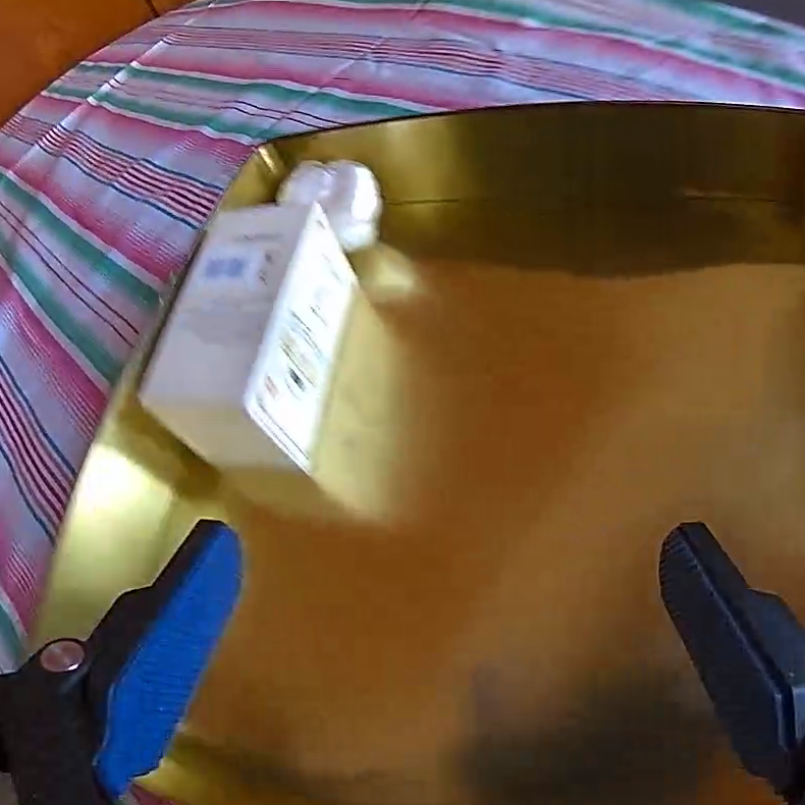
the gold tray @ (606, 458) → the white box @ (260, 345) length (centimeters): 12.6
